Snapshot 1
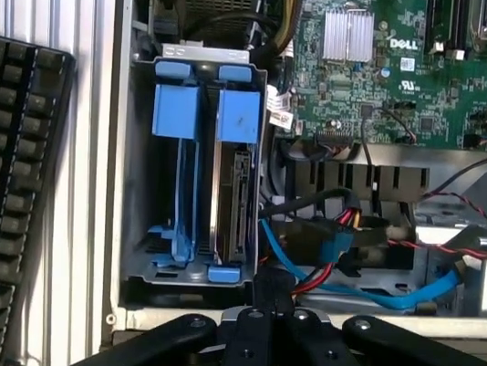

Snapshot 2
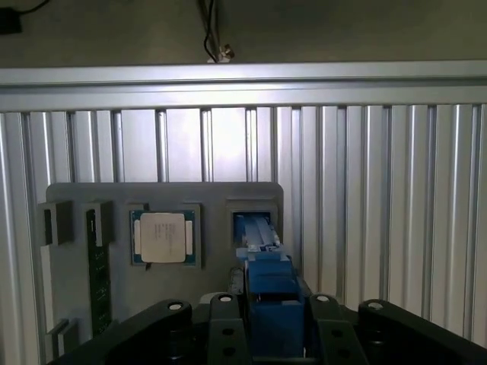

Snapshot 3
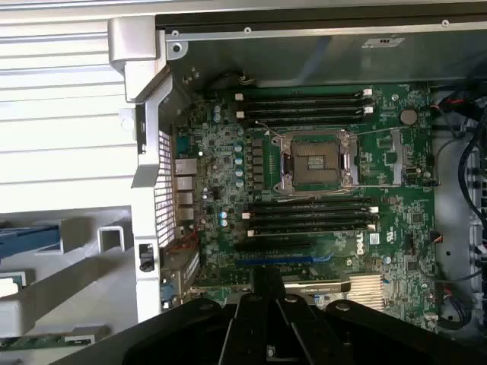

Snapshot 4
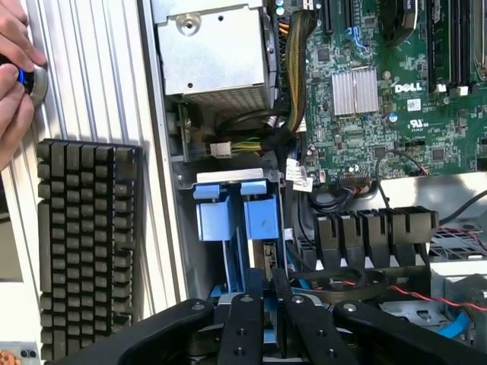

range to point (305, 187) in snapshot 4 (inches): 10.8
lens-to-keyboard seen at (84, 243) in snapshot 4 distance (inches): 14.1
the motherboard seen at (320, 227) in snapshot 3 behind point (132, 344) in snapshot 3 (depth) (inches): 10.8
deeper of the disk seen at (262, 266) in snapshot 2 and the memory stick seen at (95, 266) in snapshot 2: memory stick
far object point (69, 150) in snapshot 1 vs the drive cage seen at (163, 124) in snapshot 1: point (69, 150) in snapshot 1
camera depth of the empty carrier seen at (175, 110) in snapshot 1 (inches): 7.3
